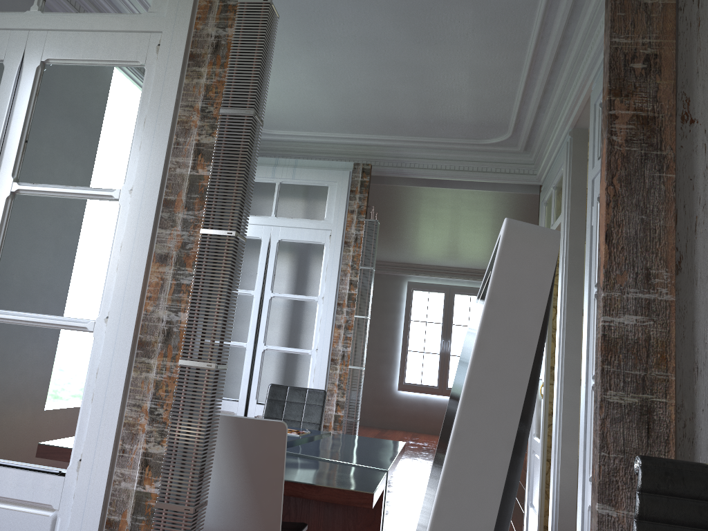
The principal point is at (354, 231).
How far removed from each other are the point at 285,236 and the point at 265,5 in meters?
3.25

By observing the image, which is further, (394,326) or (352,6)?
(394,326)

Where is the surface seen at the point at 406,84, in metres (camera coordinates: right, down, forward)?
(0.36, -1.00, 4.14)

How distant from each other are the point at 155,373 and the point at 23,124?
3.31 feet

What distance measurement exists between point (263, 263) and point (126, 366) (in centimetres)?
329

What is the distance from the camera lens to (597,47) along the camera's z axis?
307 centimetres

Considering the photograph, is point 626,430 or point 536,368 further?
point 626,430

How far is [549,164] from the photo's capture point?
15.6 ft

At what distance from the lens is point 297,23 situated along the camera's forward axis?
11.6ft

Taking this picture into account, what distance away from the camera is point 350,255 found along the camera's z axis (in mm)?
5039

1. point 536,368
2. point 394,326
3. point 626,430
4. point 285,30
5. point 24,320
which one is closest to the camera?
point 536,368

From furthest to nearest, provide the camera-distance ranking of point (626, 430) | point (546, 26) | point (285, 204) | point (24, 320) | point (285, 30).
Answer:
point (285, 204) → point (285, 30) → point (546, 26) → point (24, 320) → point (626, 430)

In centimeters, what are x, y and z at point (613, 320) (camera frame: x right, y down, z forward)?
(67, 23, 158)

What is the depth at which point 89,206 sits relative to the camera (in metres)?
2.03

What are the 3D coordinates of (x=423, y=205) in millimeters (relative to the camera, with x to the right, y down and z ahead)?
(819, -302, 7217)

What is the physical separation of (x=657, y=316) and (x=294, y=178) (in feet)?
13.0

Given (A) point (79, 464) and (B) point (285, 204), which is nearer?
(A) point (79, 464)

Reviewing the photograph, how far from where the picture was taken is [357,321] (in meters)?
4.87

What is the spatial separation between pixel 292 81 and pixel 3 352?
2819mm

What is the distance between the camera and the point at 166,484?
5.68 ft

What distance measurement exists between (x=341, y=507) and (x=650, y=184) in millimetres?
1991

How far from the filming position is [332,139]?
533cm

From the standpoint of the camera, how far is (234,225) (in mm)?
1873
